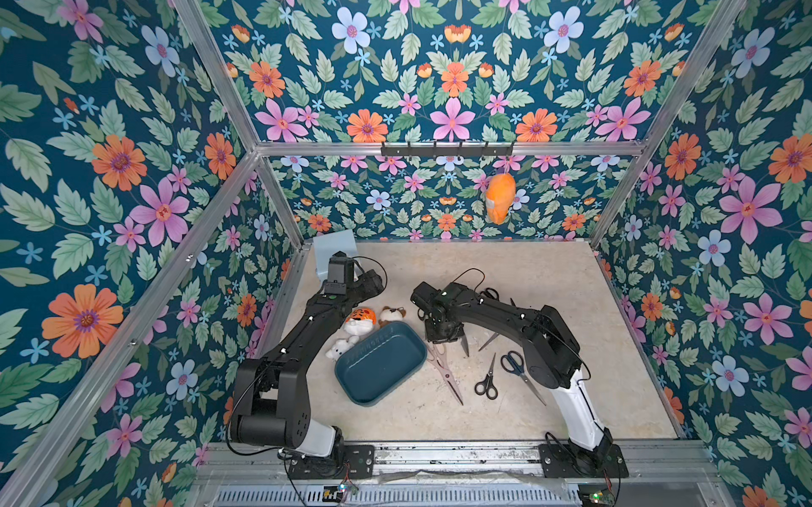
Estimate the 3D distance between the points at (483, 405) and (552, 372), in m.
0.365
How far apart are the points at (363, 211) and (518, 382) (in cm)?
78.5
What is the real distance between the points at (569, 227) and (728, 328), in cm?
60.4
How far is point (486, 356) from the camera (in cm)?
93.7
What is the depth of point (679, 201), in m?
0.847
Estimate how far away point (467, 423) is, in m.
0.811
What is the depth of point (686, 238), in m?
0.833
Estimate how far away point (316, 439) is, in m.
0.583
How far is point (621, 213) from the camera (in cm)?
110.1
